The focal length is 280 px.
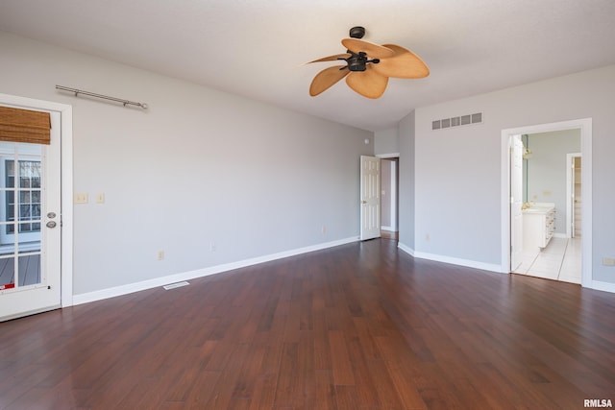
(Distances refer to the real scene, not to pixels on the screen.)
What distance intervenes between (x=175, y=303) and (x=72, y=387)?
131cm

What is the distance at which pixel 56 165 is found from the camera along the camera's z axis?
9.54 ft

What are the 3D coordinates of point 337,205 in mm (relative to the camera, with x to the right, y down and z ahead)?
(665, 21, 6184)

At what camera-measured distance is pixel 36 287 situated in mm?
2838

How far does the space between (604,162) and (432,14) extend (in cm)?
296

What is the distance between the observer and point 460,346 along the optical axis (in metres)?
2.20

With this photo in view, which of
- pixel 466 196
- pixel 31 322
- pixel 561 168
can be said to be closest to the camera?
pixel 31 322

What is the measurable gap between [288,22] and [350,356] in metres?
2.78

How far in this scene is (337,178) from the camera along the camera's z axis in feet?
20.3

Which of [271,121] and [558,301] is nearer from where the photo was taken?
[558,301]

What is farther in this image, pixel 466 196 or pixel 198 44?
pixel 466 196

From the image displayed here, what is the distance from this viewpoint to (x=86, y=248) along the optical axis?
309 centimetres

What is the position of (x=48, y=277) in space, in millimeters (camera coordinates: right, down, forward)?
(-2670, 753, 2902)

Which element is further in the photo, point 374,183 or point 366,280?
point 374,183

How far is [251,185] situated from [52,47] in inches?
108

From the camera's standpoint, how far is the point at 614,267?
11.1 feet

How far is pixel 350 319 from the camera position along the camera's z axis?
2682 mm

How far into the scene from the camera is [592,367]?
193cm

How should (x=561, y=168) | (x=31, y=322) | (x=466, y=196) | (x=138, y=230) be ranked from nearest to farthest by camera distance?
1. (x=31, y=322)
2. (x=138, y=230)
3. (x=466, y=196)
4. (x=561, y=168)

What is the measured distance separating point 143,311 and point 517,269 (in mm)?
5134

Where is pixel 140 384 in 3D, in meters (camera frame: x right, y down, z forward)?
(-1.05, 1.13, 1.78)

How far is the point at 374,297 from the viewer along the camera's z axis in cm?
324

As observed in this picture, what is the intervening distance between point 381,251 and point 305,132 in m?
2.82
